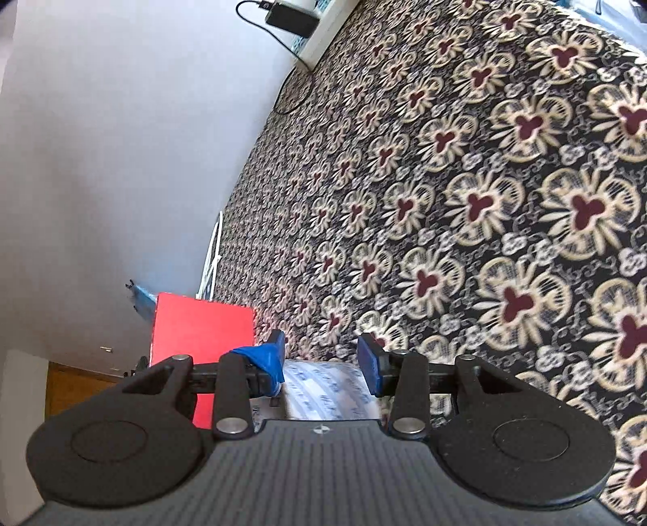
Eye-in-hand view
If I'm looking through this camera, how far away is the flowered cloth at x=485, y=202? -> Around 13.1 cm
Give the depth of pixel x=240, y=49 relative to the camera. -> Around 45.2 cm
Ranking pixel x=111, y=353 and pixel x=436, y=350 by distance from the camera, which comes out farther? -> Pixel x=111, y=353
